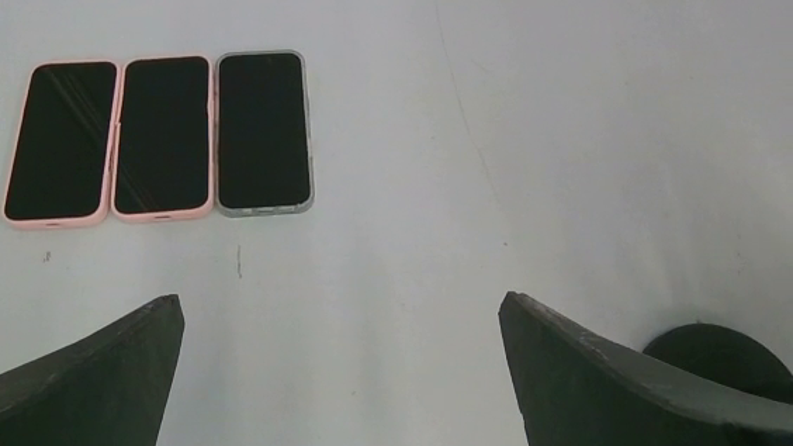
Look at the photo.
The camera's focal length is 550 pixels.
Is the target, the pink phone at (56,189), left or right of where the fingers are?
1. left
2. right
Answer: 1. left
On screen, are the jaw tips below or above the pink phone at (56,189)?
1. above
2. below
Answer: 2. below
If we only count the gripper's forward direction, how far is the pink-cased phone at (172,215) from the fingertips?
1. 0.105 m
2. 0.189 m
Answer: 2. 0.189 m
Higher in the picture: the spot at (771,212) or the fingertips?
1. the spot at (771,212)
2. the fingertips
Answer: 1. the spot at (771,212)
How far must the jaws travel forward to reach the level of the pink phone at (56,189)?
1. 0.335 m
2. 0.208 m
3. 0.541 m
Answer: 2. 0.208 m
